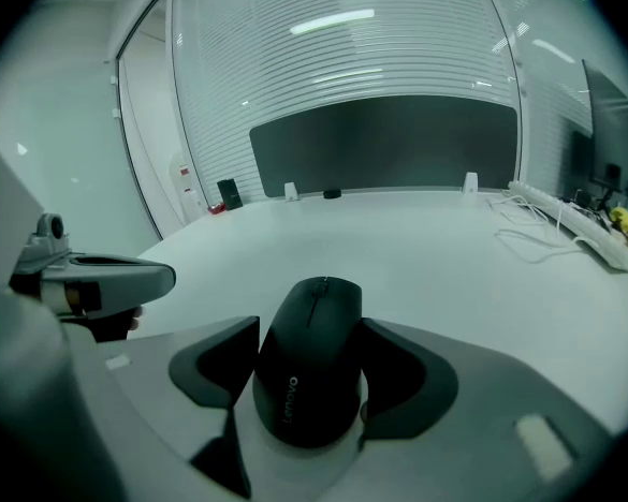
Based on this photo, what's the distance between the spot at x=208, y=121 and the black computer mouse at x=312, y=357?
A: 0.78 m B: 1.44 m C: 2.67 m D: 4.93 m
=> A
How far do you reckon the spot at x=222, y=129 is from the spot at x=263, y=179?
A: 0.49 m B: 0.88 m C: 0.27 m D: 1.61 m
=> C
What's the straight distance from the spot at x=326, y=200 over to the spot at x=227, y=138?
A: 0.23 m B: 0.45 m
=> B
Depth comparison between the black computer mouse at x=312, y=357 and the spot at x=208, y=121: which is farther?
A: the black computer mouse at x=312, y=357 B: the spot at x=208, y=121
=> B
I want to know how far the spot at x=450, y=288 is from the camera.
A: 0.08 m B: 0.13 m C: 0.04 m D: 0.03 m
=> B
